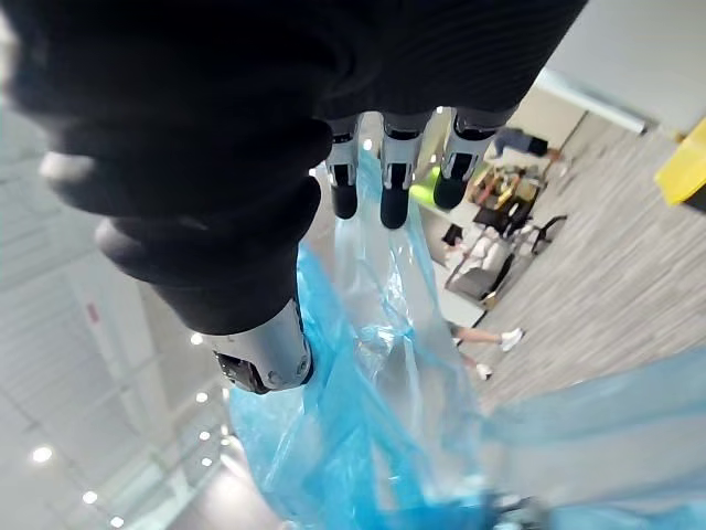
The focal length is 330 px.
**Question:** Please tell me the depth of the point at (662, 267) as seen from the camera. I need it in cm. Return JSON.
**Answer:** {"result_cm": 151.0}

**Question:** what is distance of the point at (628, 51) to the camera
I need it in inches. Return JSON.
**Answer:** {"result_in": 42.9}

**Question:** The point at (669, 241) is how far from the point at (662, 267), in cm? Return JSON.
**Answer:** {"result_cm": 17.6}

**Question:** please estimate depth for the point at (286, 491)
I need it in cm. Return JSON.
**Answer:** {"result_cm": 19.7}

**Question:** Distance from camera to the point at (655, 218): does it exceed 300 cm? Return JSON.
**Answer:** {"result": false}

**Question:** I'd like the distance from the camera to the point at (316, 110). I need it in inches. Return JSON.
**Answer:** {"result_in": 2.3}

